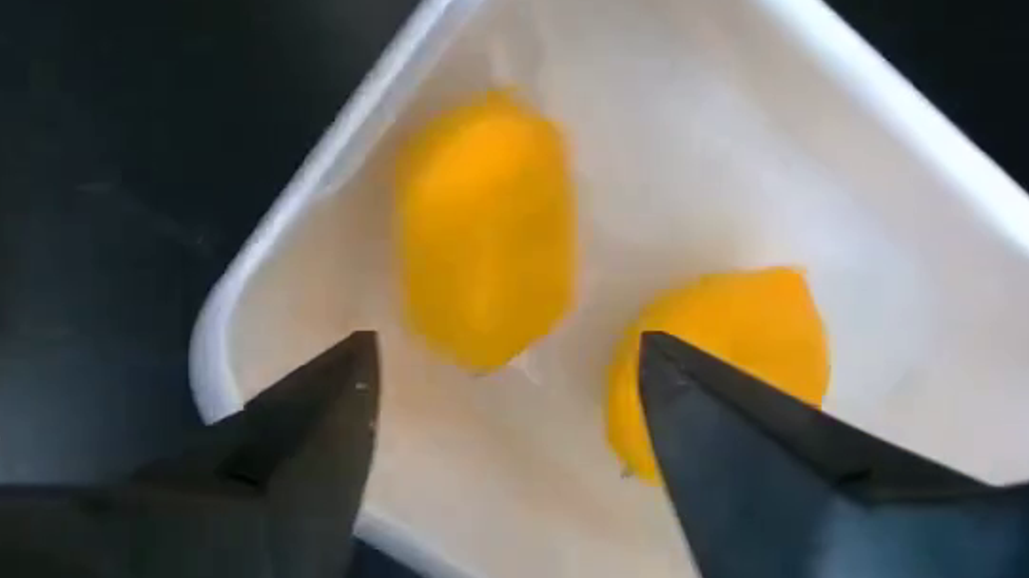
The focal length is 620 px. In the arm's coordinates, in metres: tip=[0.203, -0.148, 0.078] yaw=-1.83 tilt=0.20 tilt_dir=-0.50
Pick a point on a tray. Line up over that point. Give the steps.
Tray: pixel (913, 156)
Where the gripper would land: (496, 312)
Offset right in the image ≈ 0.136 m
Offset up in the image ≈ 0.036 m
Image right, in the arm's axes = (cos(yaw), sin(yaw)) = (cos(-1.83), sin(-1.83)) = (-0.256, -0.967)
Image up, in the arm's axes = (-sin(yaw), cos(yaw)) = (0.967, -0.256)
Move = offset right * image right + offset up * image up = 0.136 * (-0.256, -0.967) + 0.036 * (0.967, -0.256) = (0.000, -0.141) m
Goal = tip + move = (0.203, -0.148) + (0.000, -0.141) = (0.203, -0.289) m
Distance to move = sqrt(0.000^2 + (-0.141)^2) = 0.141 m
Already lined up (within 0.02 m)? 0.141 >= 0.02, so no
